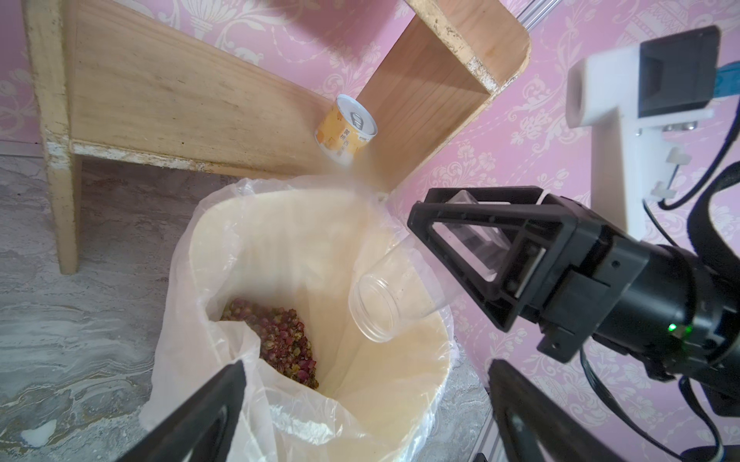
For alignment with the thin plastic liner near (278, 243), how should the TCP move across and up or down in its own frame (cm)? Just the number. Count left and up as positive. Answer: (9, -5)
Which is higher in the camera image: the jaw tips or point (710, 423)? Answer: the jaw tips
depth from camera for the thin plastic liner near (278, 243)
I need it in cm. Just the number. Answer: 28
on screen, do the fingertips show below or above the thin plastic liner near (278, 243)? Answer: below
